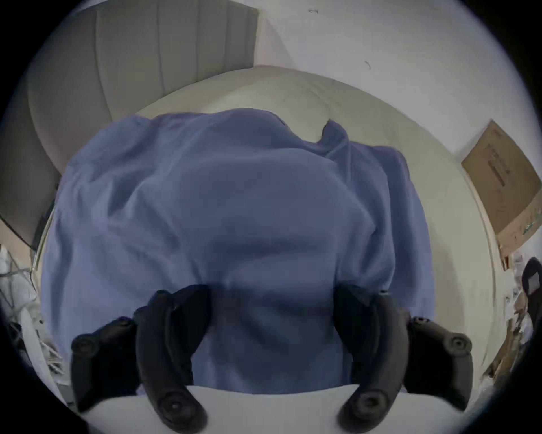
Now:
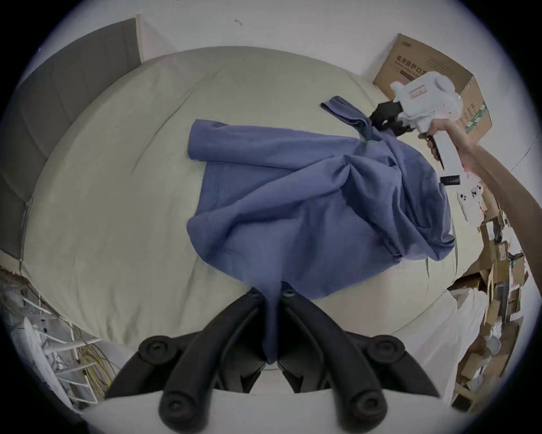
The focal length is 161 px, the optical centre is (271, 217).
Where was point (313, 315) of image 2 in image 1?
on the gripper
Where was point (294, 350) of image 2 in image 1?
on the gripper
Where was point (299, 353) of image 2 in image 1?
on the gripper
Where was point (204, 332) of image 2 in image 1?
on the gripper
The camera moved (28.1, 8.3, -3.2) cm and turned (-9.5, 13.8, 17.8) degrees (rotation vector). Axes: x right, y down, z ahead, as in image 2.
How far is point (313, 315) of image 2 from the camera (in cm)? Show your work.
Match in image 1: it moves with the camera, so can't triangulate
Depth by eye: about 6.7 cm
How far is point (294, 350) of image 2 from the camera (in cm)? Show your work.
Match in image 1: it moves with the camera, so can't triangulate
Depth by eye: about 6.6 cm
